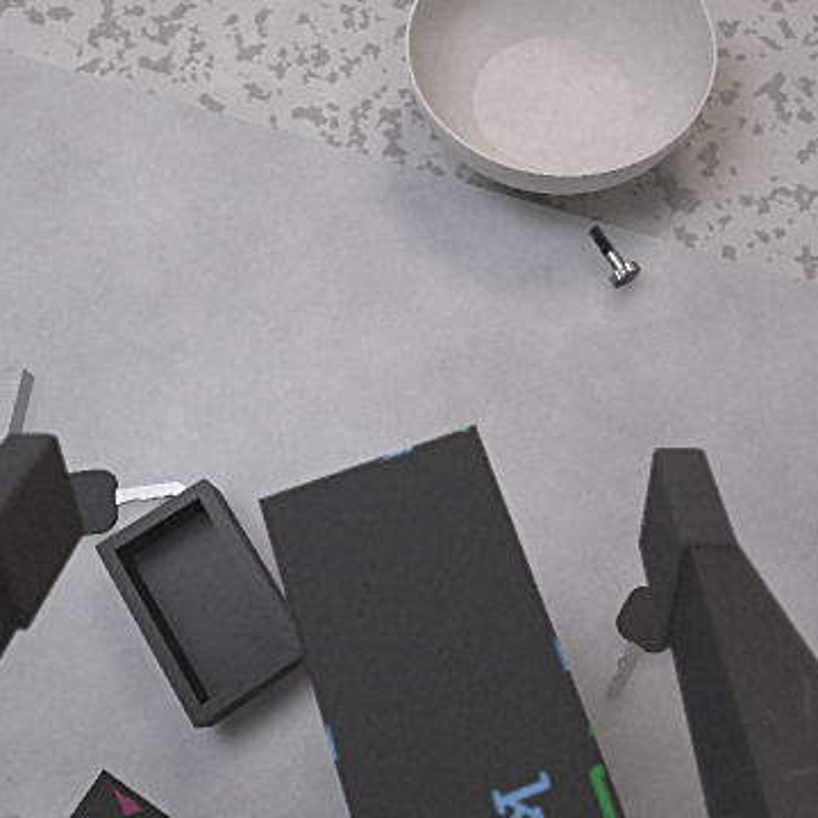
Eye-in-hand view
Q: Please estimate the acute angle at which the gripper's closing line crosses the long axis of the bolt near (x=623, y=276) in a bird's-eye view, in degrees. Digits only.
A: 59
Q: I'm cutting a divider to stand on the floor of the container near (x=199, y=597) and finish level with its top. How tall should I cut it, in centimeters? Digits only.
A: 1.8
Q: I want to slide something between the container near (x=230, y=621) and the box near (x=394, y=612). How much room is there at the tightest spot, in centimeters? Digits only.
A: 2.5
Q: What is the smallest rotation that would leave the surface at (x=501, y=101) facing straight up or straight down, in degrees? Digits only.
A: 0
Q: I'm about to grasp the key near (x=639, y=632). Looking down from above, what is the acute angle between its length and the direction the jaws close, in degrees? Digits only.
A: 60
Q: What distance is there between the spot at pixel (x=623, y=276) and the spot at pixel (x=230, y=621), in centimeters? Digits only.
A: 22.2
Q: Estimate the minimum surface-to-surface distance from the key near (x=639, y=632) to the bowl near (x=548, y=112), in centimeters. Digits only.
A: 17.1
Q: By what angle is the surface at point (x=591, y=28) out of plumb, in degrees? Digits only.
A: 60
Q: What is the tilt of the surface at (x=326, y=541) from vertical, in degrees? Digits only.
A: 90
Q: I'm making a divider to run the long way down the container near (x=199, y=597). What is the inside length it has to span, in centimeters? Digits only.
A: 6.9
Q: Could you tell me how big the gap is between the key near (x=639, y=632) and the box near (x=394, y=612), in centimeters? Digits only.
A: 3.4
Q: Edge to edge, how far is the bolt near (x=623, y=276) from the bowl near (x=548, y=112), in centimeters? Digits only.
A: 1.6
